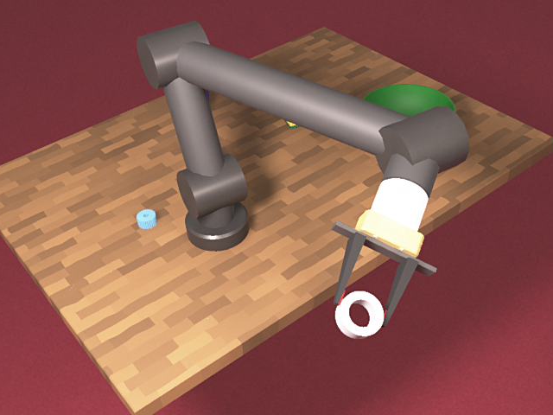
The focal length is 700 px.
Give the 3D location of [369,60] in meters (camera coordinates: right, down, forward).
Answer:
(0.214, -0.337, 1.606)

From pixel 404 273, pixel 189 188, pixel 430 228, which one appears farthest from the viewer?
pixel 430 228

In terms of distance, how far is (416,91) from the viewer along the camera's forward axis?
1392mm

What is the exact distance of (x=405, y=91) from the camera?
1398 millimetres

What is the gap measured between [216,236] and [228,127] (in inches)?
14.47

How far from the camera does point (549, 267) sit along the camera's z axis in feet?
7.498

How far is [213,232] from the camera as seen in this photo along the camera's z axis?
3.722 ft

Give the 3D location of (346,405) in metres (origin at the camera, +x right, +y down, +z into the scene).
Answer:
(0.192, 0.549, 1.929)

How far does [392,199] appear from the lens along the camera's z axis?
0.823m

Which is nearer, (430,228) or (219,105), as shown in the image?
(430,228)

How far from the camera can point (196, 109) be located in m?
1.049

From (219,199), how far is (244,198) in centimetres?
5.0

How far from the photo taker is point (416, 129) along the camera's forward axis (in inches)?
33.55

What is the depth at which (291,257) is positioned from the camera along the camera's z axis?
113.1 centimetres

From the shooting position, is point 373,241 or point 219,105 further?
point 219,105

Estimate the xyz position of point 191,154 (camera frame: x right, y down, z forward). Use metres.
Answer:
(-0.132, -0.082, 1.074)

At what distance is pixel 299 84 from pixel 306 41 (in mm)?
795

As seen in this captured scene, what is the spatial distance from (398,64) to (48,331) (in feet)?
4.489

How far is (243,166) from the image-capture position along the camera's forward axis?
132.4 cm

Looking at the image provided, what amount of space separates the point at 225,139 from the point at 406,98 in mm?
372

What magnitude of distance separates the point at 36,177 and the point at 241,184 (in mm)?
468

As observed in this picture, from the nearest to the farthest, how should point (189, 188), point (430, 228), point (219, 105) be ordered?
point (189, 188)
point (430, 228)
point (219, 105)
